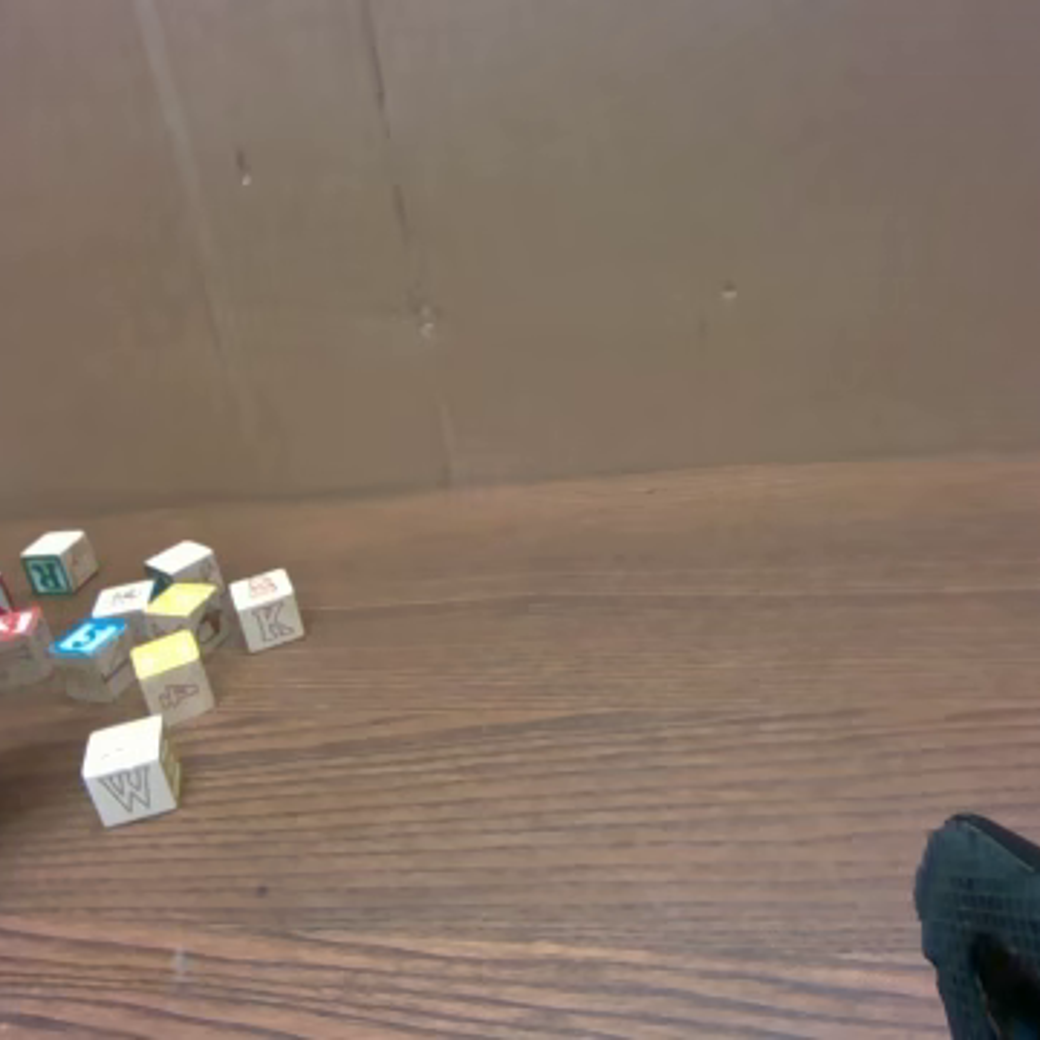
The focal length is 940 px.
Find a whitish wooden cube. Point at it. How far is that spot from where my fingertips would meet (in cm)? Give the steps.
Where the fingertips would meet: at (472, 860), depth ≈ 9.5 cm
Whitish wooden cube: at (131, 767), depth ≈ 37.9 cm
Forward = object depth − fingertip depth = 37.9 − 9.5 = 28.4 cm
Right of the fingertips ≈ -13.9 cm
Down from the fingertips ≈ 6.7 cm
Total distance = √(forward² + right² + down²) = √(28.4² + (-13.9)² + 6.7²) = 32.3 cm
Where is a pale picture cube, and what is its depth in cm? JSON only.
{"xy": [62, 559], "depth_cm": 58.6}
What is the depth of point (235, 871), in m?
0.36
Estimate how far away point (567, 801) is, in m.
0.36
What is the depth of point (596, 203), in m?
0.56
